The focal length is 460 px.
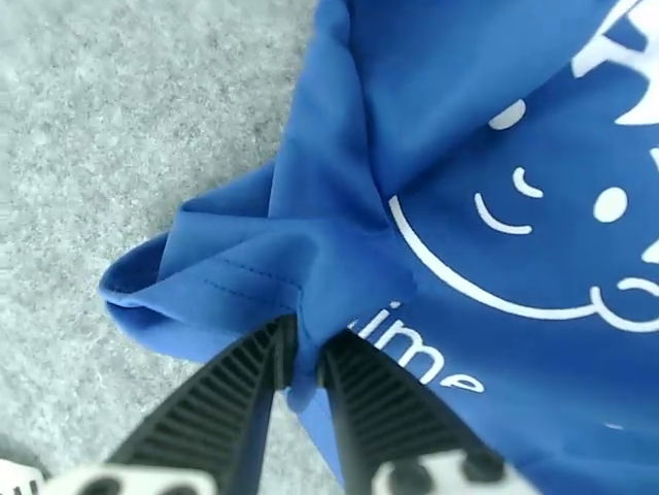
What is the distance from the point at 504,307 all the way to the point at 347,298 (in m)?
0.055

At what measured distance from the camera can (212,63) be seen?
6.54 inches

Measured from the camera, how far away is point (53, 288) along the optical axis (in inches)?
7.48

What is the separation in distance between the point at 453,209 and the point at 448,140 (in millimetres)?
22

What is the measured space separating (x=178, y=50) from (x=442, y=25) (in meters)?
0.093

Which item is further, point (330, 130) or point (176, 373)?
point (176, 373)

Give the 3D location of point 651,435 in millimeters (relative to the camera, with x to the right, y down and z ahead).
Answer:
(98, 57, 140)

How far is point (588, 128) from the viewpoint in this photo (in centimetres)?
13.6

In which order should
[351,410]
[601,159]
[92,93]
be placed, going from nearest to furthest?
[351,410] → [601,159] → [92,93]

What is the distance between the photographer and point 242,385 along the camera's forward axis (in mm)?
100

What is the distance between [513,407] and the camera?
0.149 m

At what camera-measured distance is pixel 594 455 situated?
14.5 cm

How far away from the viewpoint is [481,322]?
5.89 inches

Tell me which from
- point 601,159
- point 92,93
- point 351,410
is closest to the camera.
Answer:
point 351,410

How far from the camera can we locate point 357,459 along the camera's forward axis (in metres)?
0.083

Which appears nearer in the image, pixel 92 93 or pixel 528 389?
pixel 528 389

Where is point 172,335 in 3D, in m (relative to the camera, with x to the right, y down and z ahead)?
(-0.050, 0.028, 0.151)

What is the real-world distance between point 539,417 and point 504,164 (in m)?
0.080

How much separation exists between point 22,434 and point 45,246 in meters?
0.086

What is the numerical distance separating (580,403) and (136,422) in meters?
0.165

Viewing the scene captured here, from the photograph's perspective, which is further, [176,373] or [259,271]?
[176,373]

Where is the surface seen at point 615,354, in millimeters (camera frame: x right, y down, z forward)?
(89, 33, 144)

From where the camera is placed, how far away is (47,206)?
0.186 m
